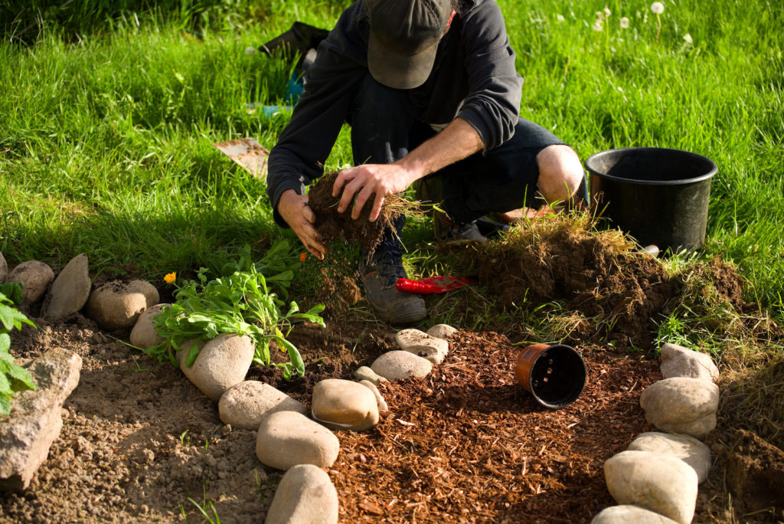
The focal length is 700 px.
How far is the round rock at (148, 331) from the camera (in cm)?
277.3
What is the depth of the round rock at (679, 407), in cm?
234.4
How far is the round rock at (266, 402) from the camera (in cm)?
242.0
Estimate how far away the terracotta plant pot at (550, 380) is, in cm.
265.2
